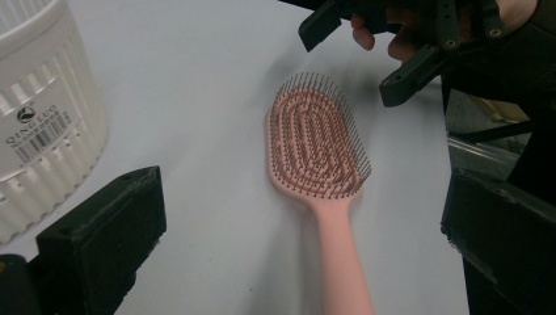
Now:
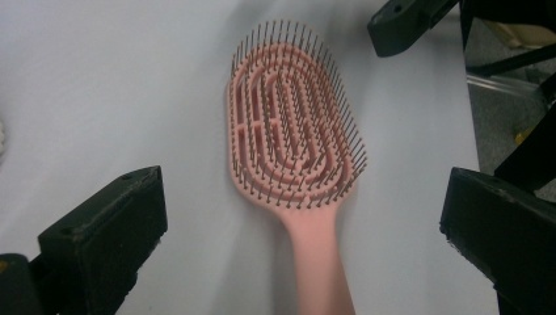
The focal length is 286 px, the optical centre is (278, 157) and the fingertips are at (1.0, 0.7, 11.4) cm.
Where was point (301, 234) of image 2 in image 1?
[324, 215]
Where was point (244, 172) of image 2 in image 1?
[281, 173]
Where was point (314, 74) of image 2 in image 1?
[332, 113]
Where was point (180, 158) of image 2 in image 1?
[230, 164]
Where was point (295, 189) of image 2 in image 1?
[319, 186]
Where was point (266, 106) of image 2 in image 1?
[298, 131]
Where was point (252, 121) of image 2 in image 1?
[287, 140]
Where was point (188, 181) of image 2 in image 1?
[237, 178]
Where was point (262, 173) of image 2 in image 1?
[295, 175]
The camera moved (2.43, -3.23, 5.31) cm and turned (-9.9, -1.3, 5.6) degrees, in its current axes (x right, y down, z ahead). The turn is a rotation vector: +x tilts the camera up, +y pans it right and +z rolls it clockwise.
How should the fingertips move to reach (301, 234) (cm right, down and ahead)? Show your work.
In image 1: (324, 215)
Lens distortion: small
Without the rotation = (324, 215) rotated by (9.9, 1.3, -5.6) degrees = (333, 160)
Parallax in y = 160 - 234 = -74 px
Pixels from centre = 160 - 157 = 3 px
Depth = (focal length × move down - pixels from centre × move ahead) / parallax = (286 × (-3.23) - 3 × 5.31) / (-74) = (-923.78 - 15.93) / (-74) = -939.71 / (-74) = 12.7 cm
Right of the camera = (x - centre x) × depth / focal length = (301 - 278) × 12.7 / 286 = 1.0 cm
Down from the camera = (y - centre y) × depth / focal length = (234 - 157) × 12.7 / 286 = 3.4 cm
From the fingertips = (right, down, depth) - fingertips = (1.0, 3.4, 12.7) - (1.0, 0.7, 11.4) = (0.0, 2.7, 1.3) cm
Is that point where the fingertips would close? no
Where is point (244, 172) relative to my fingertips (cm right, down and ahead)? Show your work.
In image 1: (281, 173)
Lens distortion: small
Without the rotation = (281, 173) rotated by (9.9, 1.3, -5.6) degrees = (287, 123)
Parallax in y = 123 - 172 = -49 px
Pixels from centre = 123 - 157 = -34 px
Depth = (focal length × move down - pixels from centre × move ahead) / parallax = (286 × (-3.23) - (-34) × 5.31) / (-49) = (-923.78 - (-180.54)) / (-49) = -743.24 / (-49) = 15.2 cm
Right of the camera = (x - centre x) × depth / focal length = (244 - 278) × 15.2 / 286 = -1.8 cm
Down from the camera = (y - centre y) × depth / focal length = (172 - 157) × 15.2 / 286 = 0.8 cm
From the fingertips = (right, down, depth) - fingertips = (-1.8, 0.8, 15.2) - (1.0, 0.7, 11.4) = (-2.8, 0.1, 3.8) cm
Is that point where the fingertips would close? no
